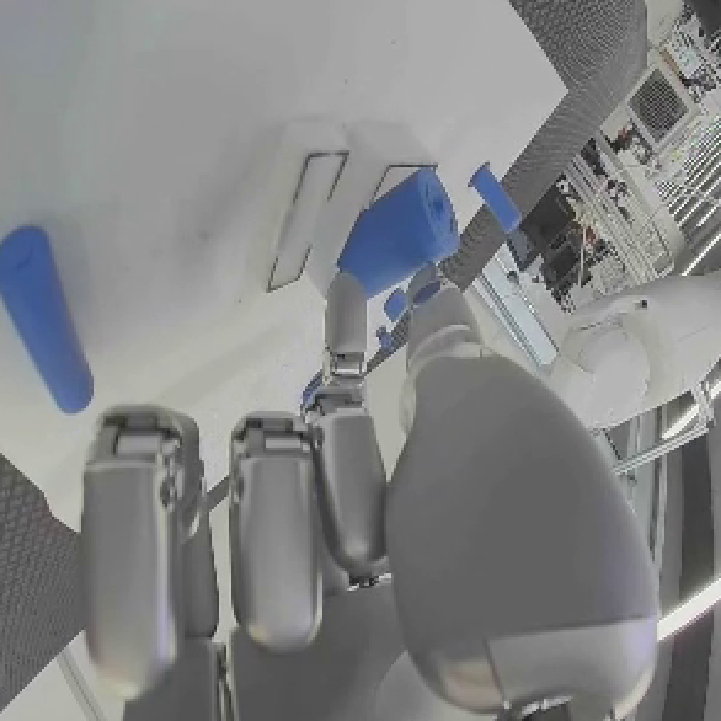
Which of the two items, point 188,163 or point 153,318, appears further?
point 153,318

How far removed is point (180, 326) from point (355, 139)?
90 millimetres

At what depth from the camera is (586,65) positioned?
21.5 centimetres

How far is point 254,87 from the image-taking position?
3.09 inches

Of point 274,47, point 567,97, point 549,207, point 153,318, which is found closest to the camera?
point 274,47

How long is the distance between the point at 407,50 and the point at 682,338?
0.361 m

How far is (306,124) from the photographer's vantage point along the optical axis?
0.101 meters

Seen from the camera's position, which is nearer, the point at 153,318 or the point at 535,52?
the point at 153,318

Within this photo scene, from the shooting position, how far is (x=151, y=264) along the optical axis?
0.094 m

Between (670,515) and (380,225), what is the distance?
3.100 meters

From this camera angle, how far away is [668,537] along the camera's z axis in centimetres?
169.1

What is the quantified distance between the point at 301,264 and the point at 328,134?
0.163 feet

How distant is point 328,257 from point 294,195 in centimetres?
4.6

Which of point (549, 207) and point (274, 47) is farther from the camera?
point (549, 207)

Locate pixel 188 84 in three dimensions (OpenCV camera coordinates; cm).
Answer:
(-4.2, -5.3, 6.5)

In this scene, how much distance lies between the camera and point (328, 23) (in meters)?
0.077

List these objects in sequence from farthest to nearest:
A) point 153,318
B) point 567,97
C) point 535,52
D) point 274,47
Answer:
point 567,97 → point 535,52 → point 153,318 → point 274,47

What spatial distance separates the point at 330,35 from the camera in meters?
0.080

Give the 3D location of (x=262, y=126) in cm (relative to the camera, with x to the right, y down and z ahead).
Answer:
(-3.1, -5.6, 9.0)

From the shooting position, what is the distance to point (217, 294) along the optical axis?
132 millimetres

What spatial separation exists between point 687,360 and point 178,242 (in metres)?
0.434

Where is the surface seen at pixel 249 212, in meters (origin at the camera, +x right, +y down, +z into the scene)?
(-0.040, -0.042, 0.113)

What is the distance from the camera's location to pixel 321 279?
0.160 metres
